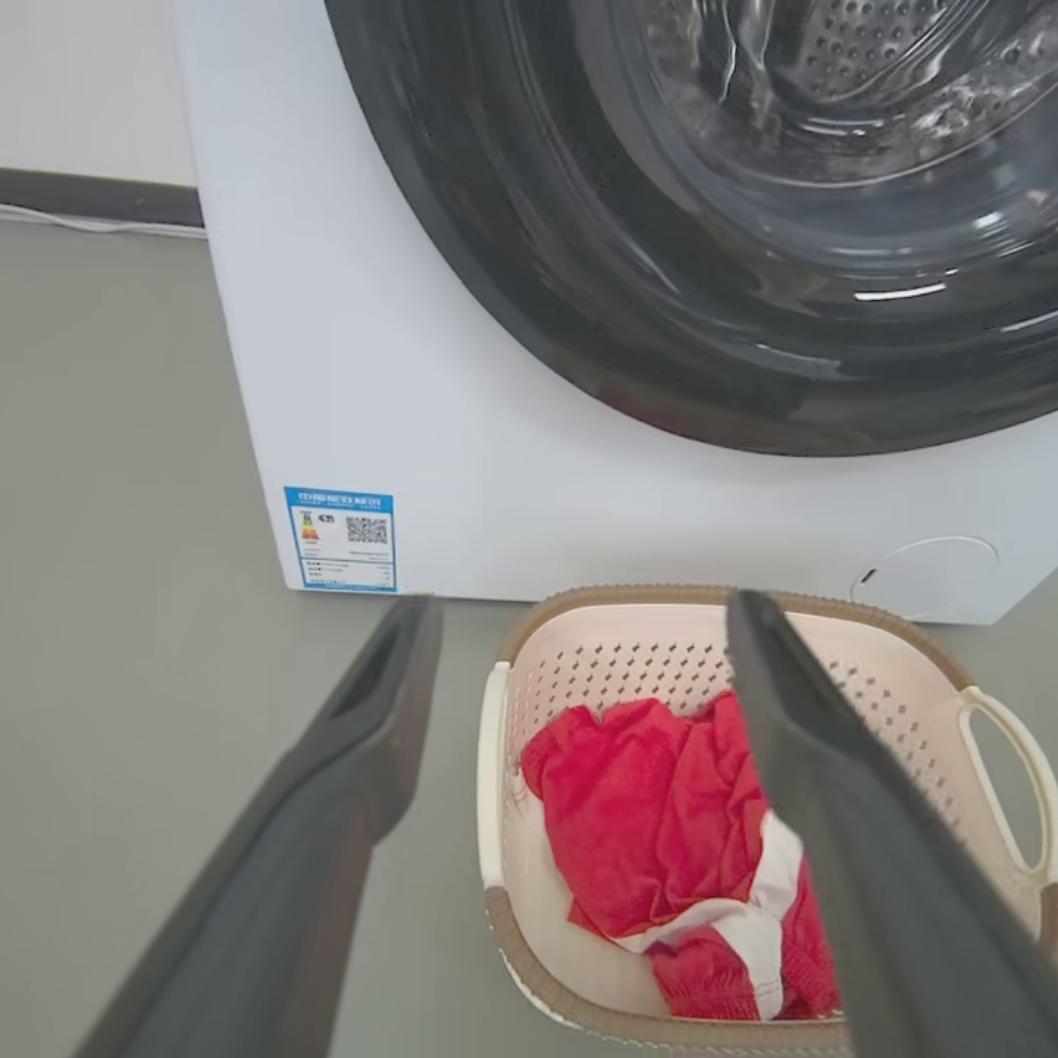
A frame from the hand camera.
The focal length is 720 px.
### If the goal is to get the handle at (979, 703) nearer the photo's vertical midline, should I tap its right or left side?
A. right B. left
A

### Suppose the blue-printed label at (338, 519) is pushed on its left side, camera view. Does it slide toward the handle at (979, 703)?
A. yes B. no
A

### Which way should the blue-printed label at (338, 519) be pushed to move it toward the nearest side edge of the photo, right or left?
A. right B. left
B

